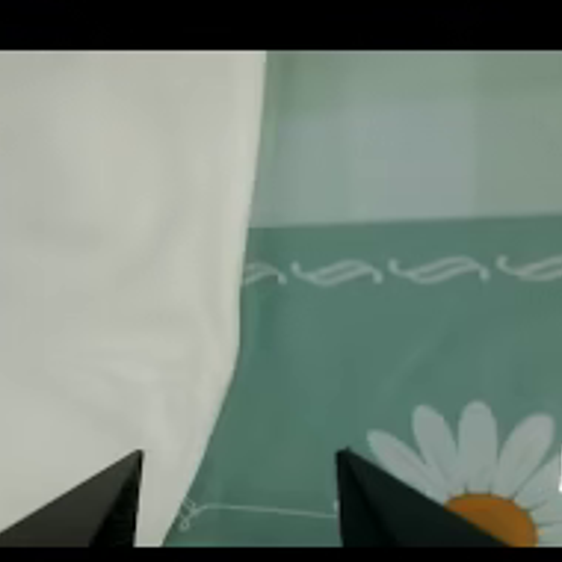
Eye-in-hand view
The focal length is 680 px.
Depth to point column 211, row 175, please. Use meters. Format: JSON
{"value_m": 0.260}
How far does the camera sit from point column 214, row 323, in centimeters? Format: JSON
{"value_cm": 27.9}
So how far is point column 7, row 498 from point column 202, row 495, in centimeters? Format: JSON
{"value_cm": 11.9}
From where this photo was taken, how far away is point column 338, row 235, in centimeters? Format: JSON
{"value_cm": 25.3}
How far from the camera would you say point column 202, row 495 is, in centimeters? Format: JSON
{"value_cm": 32.1}
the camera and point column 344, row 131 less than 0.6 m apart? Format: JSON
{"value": true}
